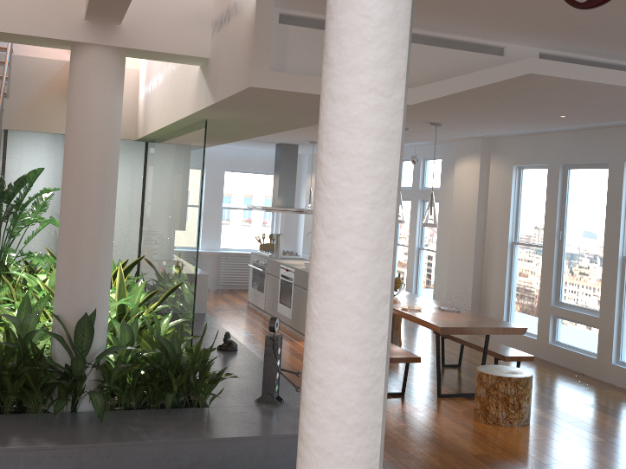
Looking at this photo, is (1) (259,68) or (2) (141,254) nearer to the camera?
(1) (259,68)

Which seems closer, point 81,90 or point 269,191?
point 81,90

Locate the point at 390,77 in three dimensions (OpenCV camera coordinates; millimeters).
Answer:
(88, -179, 867)

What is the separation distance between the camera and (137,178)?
900 centimetres

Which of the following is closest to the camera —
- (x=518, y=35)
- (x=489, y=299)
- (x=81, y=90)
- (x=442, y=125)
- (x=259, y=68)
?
(x=259, y=68)

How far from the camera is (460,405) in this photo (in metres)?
6.81

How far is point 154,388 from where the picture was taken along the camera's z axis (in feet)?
15.9

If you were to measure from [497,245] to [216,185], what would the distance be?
5621 millimetres

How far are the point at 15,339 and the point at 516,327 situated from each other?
419 cm

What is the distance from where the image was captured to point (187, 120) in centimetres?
586

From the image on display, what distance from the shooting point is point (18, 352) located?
4751 mm

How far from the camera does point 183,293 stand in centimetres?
612

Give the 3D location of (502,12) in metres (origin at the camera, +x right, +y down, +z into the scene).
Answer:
(0.93, -1.09, 3.69)

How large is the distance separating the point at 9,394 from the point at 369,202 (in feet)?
13.7

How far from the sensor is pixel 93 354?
4.74m

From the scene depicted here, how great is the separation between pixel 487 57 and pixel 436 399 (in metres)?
3.64

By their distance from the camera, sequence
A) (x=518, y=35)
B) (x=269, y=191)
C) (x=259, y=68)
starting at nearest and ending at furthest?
(x=259, y=68), (x=518, y=35), (x=269, y=191)

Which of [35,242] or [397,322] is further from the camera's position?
[397,322]

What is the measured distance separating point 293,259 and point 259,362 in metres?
4.93

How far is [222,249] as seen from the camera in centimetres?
1399

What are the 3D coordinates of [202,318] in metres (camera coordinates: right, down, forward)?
(-1.19, 0.90, 8.36)

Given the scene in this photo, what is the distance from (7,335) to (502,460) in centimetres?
338

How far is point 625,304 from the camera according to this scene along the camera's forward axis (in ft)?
26.2
